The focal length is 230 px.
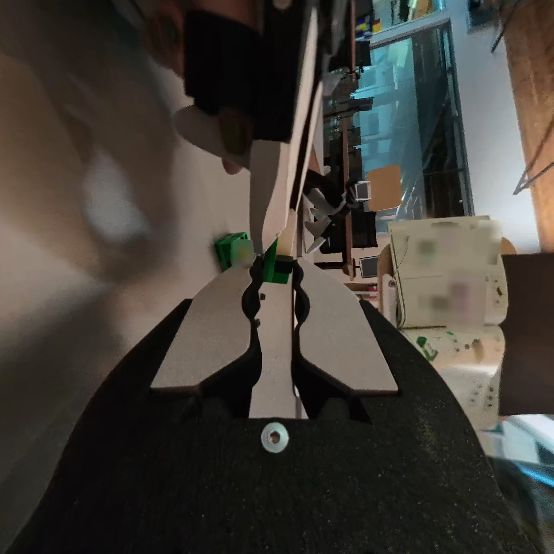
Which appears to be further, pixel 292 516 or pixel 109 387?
pixel 109 387

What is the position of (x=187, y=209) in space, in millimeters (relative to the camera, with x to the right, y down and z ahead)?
(-63, -47, 163)

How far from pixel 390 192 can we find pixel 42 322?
203.2cm

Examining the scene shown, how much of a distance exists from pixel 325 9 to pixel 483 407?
576 mm

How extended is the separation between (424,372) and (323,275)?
2.16 inches

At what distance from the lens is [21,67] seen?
8.3cm

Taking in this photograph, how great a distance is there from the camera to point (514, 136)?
332.6 cm

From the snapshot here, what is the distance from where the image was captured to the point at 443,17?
3945mm

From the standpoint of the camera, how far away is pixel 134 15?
111mm

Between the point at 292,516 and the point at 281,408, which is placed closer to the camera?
the point at 292,516

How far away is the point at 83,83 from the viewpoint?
0.334 feet

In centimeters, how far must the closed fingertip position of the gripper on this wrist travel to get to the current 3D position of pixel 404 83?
574.3

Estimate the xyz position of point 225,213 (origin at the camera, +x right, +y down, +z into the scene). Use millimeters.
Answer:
(-47, -57, 212)

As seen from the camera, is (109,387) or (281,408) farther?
(281,408)

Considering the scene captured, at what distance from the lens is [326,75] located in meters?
2.641

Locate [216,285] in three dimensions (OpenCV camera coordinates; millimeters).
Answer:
(-26, 4, 102)

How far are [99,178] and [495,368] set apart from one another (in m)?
0.566

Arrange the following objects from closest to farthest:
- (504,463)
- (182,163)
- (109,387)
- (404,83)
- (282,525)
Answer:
(282,525) < (109,387) < (182,163) < (504,463) < (404,83)

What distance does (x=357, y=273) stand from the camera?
10.662 feet

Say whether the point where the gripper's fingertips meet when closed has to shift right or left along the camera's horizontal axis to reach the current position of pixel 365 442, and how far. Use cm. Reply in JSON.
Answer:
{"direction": "right", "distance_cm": 1.8}

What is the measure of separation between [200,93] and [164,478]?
11.7 centimetres

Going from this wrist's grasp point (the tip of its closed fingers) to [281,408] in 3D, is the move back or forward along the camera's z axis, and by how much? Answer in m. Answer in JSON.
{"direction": "forward", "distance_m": 0.193}

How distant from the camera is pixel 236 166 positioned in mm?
148

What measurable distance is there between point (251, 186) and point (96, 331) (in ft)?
0.309

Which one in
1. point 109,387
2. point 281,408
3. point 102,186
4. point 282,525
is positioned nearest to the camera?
point 282,525

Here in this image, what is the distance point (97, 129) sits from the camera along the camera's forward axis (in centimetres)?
10.7

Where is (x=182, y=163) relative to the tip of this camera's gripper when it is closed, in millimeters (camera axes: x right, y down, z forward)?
(-65, -69, 17)
